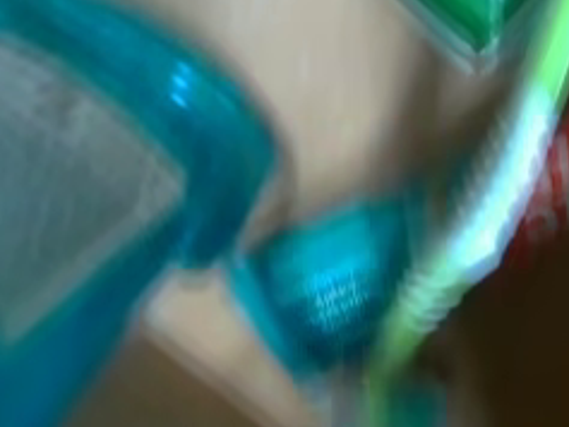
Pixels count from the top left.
How far from the camera would you say the spot at pixel (560, 394) is?
Answer:
Close to 178 mm.
Please tell me the depth of the spot at pixel (102, 315) as seen from the camera.
Answer:
I'd estimate 104 mm.
Tell me if the spot at pixel (373, 418) is beyond 100 mm from the camera.
Answer:
Yep.
